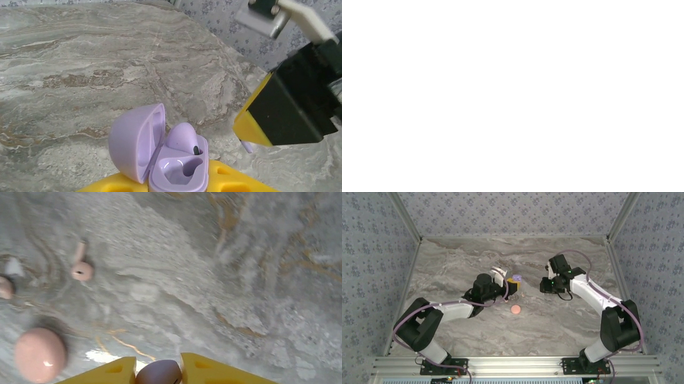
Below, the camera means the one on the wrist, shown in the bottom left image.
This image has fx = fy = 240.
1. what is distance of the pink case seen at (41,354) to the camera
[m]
0.207 metres
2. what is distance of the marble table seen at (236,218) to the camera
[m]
0.167 metres
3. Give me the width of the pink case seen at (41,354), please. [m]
0.047 metres
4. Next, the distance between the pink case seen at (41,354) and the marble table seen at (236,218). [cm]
19.1 centimetres
